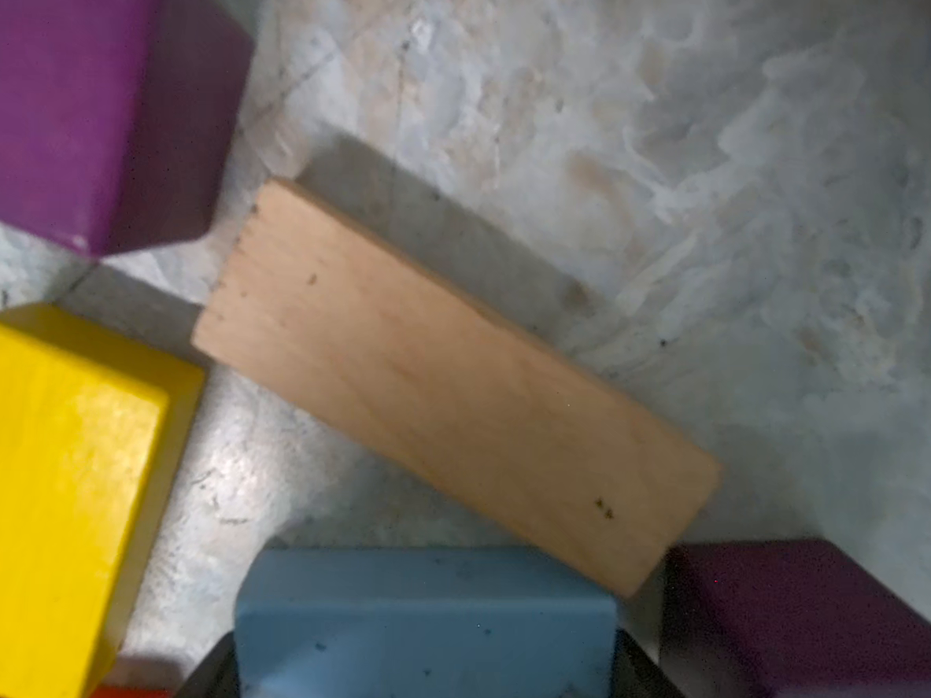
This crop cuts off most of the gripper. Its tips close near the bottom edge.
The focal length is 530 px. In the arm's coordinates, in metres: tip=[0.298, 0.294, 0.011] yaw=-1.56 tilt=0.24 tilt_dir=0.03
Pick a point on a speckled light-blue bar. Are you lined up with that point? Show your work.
Speckled light-blue bar: at (423, 619)
Spot straight below the gripper: (415, 660)
Offset right in the picture ≈ 0.001 m
Offset up in the picture ≈ 0.015 m
Picture right, in the arm's axes = (cos(yaw), sin(yaw)) = (cos(-1.56), sin(-1.56)) = (0.011, -1.000)
Picture up, in the arm's axes = (-sin(yaw), cos(yaw)) = (1.000, 0.011)
Move = offset right × picture right + offset up × picture up = 0.001 × (0.011, -1.000) + 0.015 × (1.000, 0.011) = (0.015, -0.001) m
Target = tip + move = (0.298, 0.294) + (0.015, -0.001) = (0.313, 0.293) m
Length of the move = √(0.015² + (-0.001)²) = 0.015 m
Lined up (within 0.02 m)? 0.015 < 0.02, so yes
